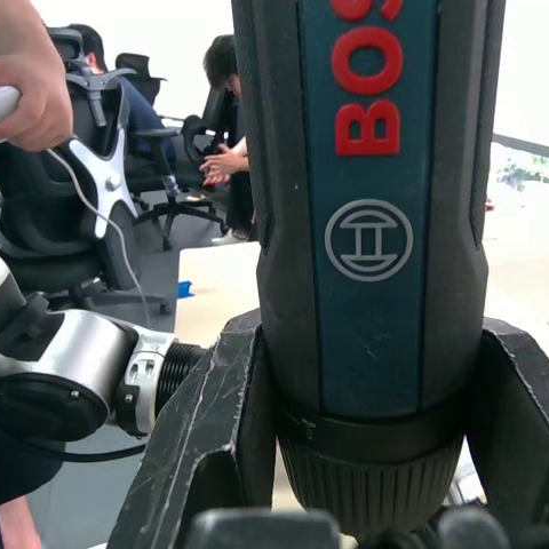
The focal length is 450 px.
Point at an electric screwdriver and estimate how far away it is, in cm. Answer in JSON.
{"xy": [371, 96], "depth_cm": 5.6}
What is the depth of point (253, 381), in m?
0.067
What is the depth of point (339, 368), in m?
0.068
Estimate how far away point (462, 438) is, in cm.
8.6
